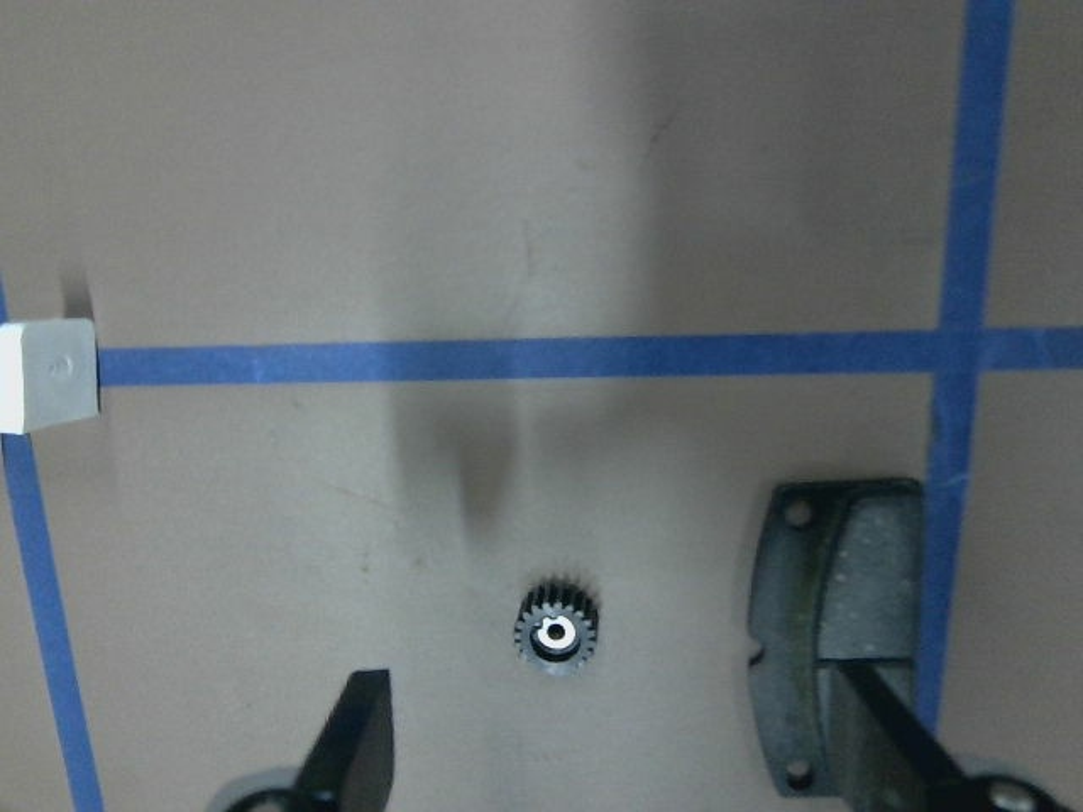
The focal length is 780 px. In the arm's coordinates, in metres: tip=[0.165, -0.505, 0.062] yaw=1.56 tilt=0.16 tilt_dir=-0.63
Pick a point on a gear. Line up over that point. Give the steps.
Gear: at (559, 613)
Going straight down, the gripper lands at: (610, 570)
Offset right in the picture ≈ -0.014 m
Offset up in the picture ≈ -0.009 m
Picture right, in the arm's axes = (cos(yaw), sin(yaw)) = (cos(1.56), sin(1.56)) = (0.011, 1.000)
Picture up, in the arm's axes = (-sin(yaw), cos(yaw)) = (-1.000, 0.011)
Move = offset right × picture right + offset up × picture up = -0.014 × (0.011, 1.000) + (-0.009) × (-1.000, 0.011) = (0.009, -0.014) m
Goal = tip + move = (0.165, -0.505) + (0.009, -0.014) = (0.174, -0.519) m
Length of the move = √(0.009² + (-0.014)²) = 0.017 m
Lined up before moving (within 0.02 m)? 0.017 < 0.02, so yes
